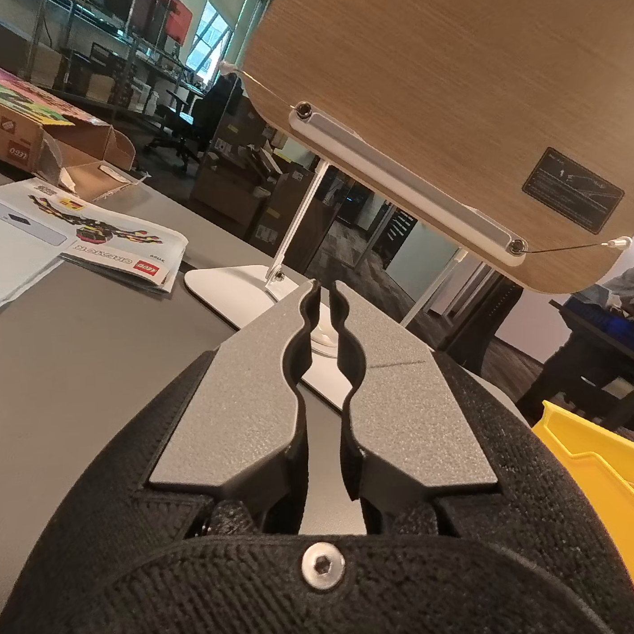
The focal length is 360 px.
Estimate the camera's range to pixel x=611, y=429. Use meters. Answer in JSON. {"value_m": 0.593}
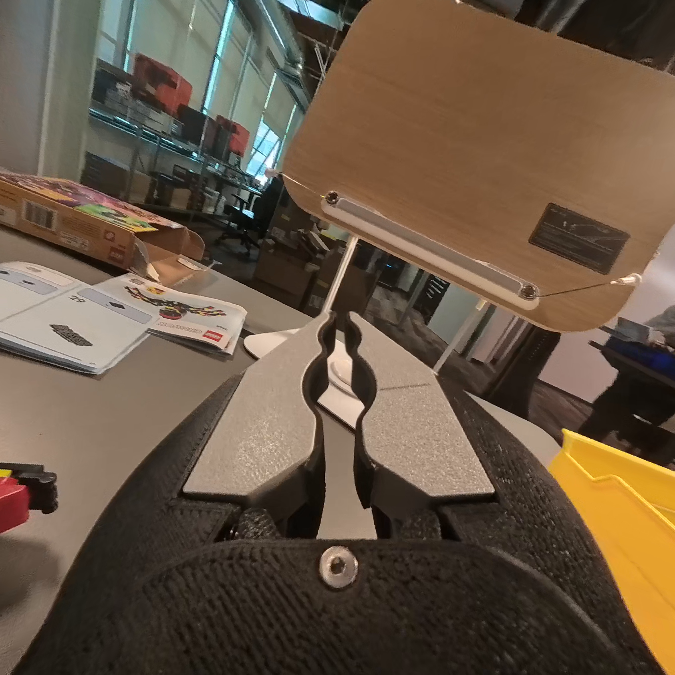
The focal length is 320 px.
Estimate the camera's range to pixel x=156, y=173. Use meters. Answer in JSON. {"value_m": 3.803}
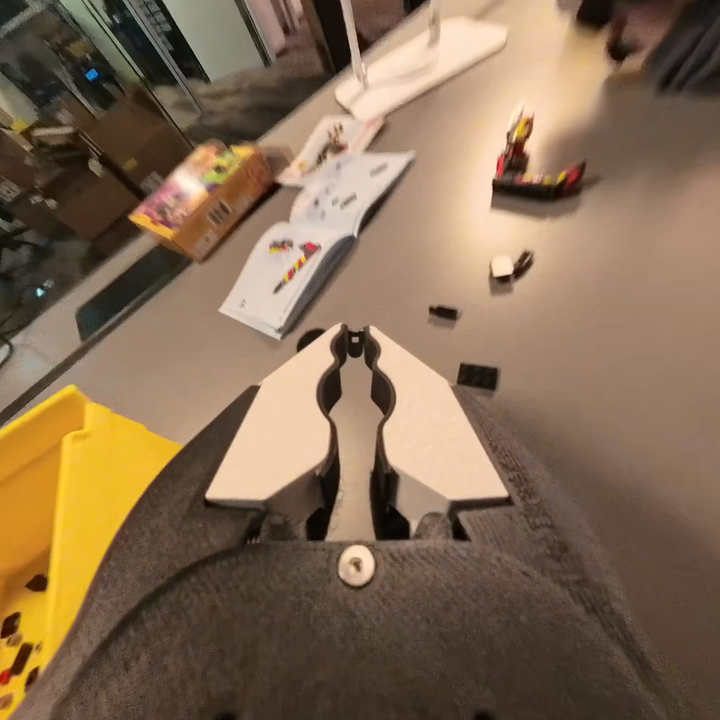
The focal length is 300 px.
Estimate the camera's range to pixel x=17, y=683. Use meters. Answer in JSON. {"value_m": 0.204}
